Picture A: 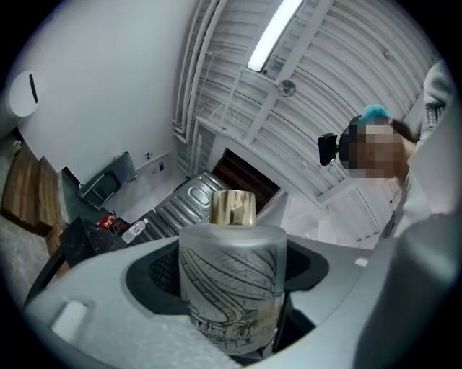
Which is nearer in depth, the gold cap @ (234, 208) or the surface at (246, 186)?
The gold cap @ (234, 208), I think.
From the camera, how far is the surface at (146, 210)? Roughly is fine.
Approximately 2.7 m.
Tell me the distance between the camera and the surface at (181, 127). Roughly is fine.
I'd say 2.1 m.
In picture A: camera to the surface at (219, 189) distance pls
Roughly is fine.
Somewhere near 1.4 m.
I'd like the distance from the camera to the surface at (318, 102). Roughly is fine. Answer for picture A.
Estimated at 1.0 m.
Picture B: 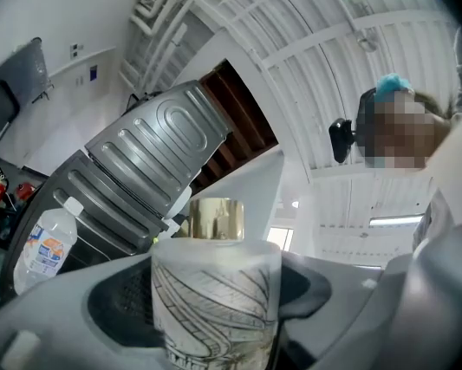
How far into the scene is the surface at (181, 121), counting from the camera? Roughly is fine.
Roughly 0.7 m.
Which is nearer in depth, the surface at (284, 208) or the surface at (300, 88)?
That would be the surface at (300, 88).
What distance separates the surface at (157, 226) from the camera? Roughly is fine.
About 0.5 m.
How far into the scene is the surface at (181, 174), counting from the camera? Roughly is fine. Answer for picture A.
I'd estimate 3.6 m.
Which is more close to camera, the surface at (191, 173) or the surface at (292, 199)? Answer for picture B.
The surface at (191, 173).
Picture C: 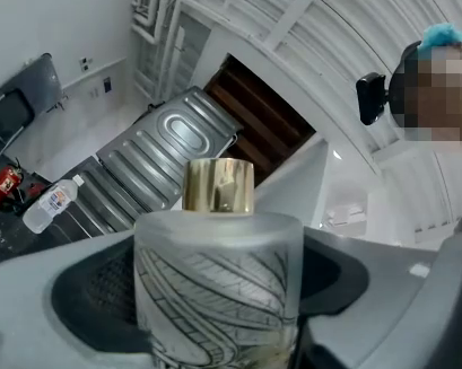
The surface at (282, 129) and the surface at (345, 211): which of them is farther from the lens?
The surface at (345, 211) is the more distant one.
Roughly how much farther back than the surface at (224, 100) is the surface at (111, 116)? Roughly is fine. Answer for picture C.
The surface at (111, 116) sits 0.8 m further back.
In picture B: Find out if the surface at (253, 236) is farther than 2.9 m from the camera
No
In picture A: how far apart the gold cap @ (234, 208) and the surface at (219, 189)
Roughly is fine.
It's about 1.3 m.
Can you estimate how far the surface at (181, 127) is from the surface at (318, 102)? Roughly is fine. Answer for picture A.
I get 2.5 m.
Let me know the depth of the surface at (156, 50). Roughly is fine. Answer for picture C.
I'd say 1.7 m.
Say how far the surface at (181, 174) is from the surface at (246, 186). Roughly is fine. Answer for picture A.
~2.5 m
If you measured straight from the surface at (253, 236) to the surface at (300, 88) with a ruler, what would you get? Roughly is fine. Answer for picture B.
Close to 1.7 m.
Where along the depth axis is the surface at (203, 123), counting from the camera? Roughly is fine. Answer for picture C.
It's roughly 1.0 m from the lens.
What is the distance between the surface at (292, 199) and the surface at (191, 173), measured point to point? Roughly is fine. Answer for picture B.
About 2.2 m apart.
